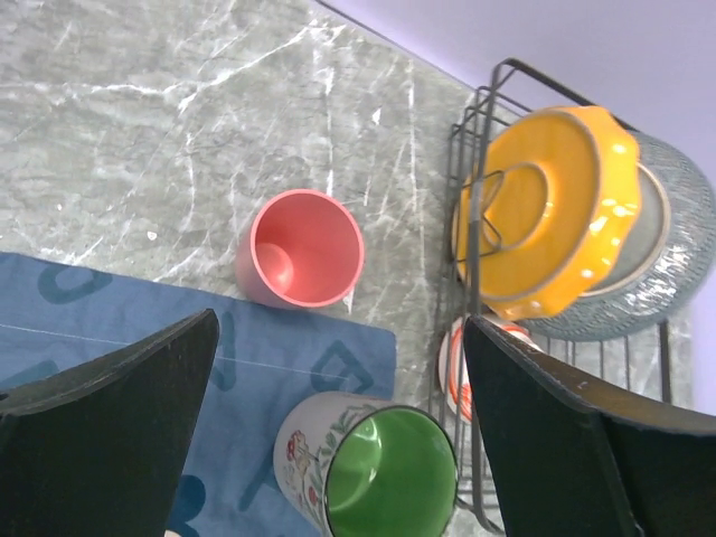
(1) How big is the sideways gap from the hand to the pink cup at [299, 256], and which way?
Solution: Left: 4.5 centimeters.
(2) The gripper tips — how far from the green-lined mug at [366, 464]?
Solution: 27.4 centimeters.
(3) How far must you still advance to be level with the pink cup at [299, 256]?
Solution: 16.3 centimeters.
